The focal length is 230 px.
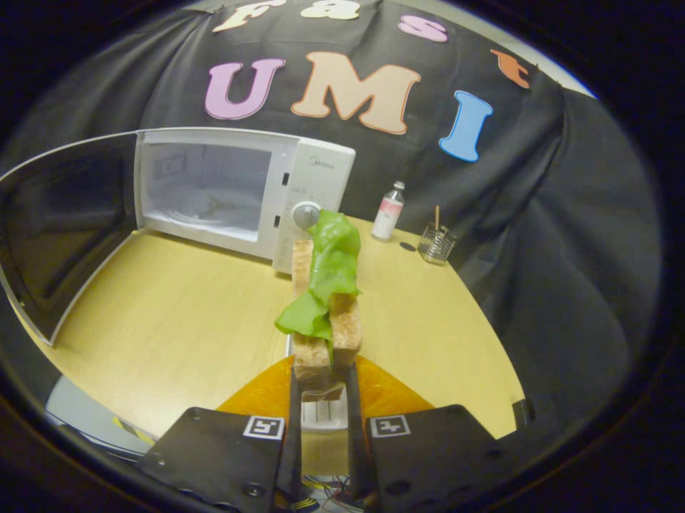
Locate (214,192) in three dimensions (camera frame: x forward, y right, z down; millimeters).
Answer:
(354, -230, -135)

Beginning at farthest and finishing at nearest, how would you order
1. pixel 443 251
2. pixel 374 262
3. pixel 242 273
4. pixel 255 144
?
pixel 443 251 > pixel 374 262 > pixel 242 273 > pixel 255 144

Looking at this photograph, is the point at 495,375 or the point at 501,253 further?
the point at 501,253

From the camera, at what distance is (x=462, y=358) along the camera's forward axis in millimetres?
321

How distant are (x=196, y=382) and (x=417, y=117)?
86.8 centimetres

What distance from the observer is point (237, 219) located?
1.300ft

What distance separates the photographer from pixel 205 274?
1.088 feet

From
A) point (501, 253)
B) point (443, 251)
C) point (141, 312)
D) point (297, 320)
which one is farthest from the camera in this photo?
point (501, 253)

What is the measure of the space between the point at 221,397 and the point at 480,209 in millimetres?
953

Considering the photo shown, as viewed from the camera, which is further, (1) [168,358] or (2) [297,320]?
(1) [168,358]

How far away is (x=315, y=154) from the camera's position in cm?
28.8

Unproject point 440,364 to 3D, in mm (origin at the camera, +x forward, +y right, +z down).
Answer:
(301, 160, 191)

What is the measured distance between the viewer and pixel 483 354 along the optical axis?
0.339 m

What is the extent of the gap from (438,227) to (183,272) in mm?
667

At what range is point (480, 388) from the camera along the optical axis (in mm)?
261

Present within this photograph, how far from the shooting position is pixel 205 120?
0.552 meters

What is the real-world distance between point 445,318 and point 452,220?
1.676 ft

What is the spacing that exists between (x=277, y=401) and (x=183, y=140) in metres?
0.425

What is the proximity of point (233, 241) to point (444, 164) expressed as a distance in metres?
0.693

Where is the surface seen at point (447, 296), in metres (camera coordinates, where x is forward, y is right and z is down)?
(0.493, 0.249, 0.105)

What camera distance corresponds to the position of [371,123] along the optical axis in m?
0.590

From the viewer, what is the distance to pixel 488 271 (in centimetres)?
89.5

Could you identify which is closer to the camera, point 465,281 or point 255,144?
point 255,144
